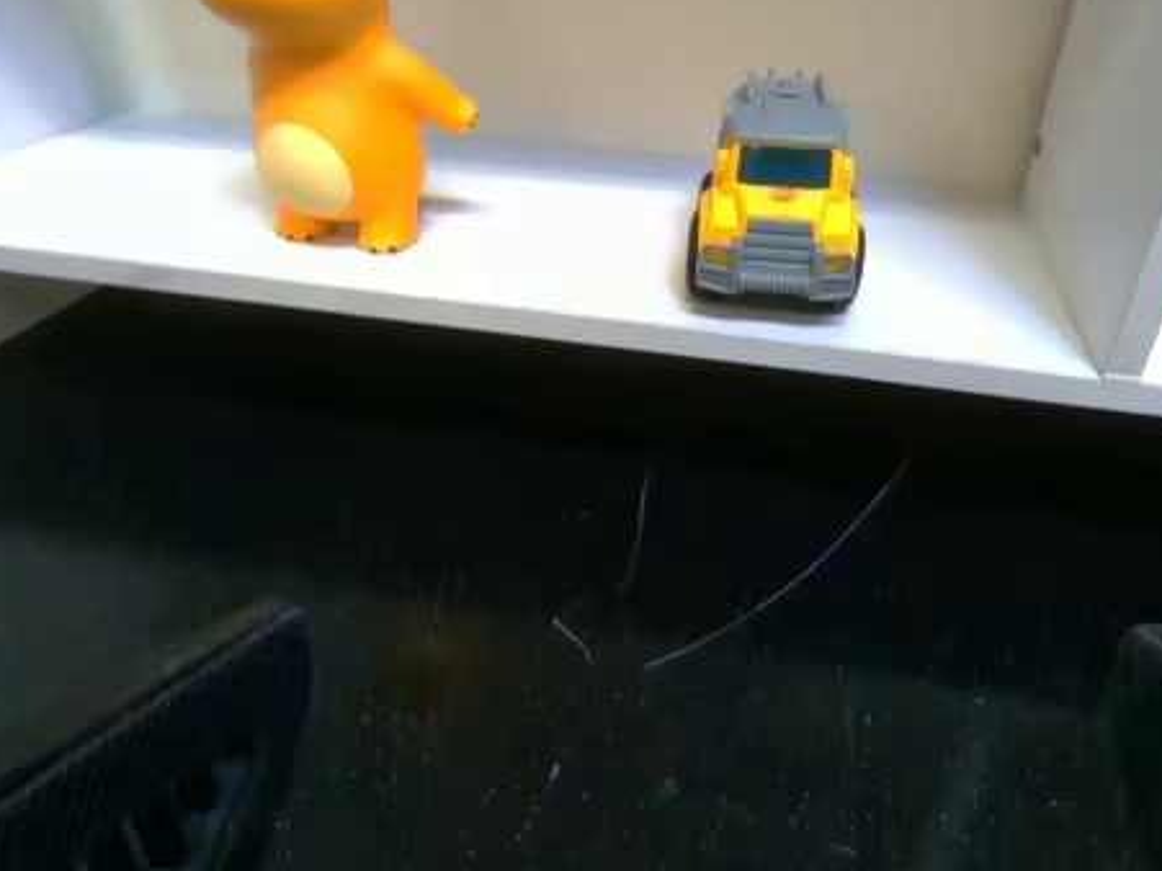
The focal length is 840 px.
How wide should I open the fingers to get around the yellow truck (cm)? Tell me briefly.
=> Around 5 centimeters, I'd say.
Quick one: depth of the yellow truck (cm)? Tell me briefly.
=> The yellow truck sits about 29 centimeters away.
